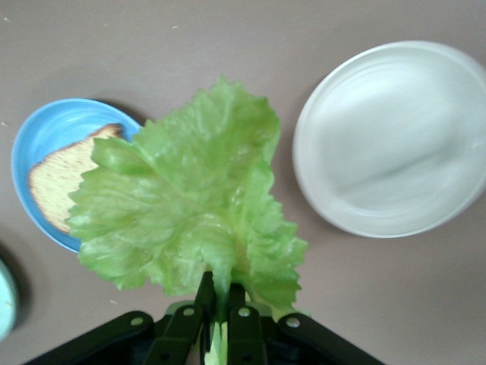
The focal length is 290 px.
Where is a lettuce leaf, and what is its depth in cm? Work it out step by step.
Position in the image: (176, 204)
Endpoints: (176, 294), (209, 90)
Size in the image = sqrt((209 - 176)^2 + (294 - 90)^2) = 207 px
True size ≈ 11.0 cm
Depth = focal length * true size / size in the image = 290 * 11.0 / 207 = 15.4 cm
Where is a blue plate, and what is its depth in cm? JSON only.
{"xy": [63, 122], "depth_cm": 34.3}
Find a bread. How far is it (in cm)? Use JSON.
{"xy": [55, 178], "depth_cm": 33.9}
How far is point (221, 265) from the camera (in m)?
0.147
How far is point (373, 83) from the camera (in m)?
0.304
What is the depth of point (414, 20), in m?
0.293
